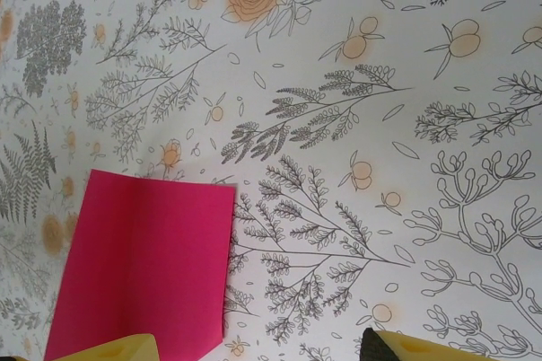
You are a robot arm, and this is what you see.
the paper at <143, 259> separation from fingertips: 172 mm.
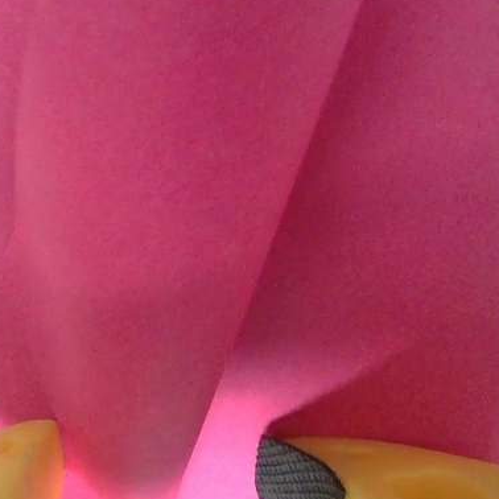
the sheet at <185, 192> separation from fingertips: 49 mm.
